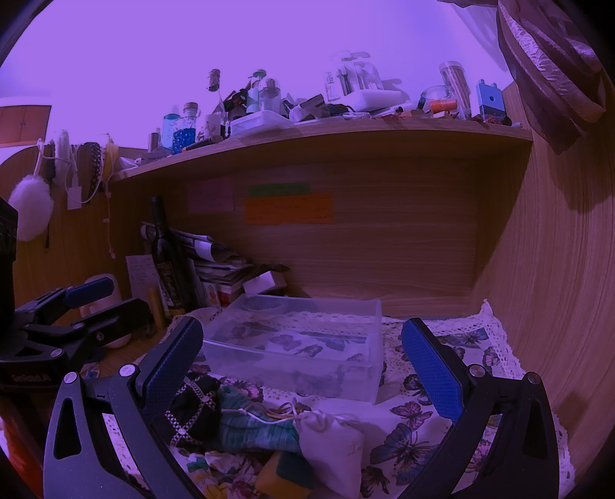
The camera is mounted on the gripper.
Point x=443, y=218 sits 0.423 m from the camera.
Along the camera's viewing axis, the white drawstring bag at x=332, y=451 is 0.153 m out.
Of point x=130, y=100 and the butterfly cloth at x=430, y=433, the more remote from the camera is point x=130, y=100.
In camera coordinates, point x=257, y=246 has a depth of 0.557 m.
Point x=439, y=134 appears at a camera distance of 0.229 m.
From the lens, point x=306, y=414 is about 0.188 m away.
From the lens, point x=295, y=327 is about 0.457 m away.
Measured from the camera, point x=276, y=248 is 0.545 m away.
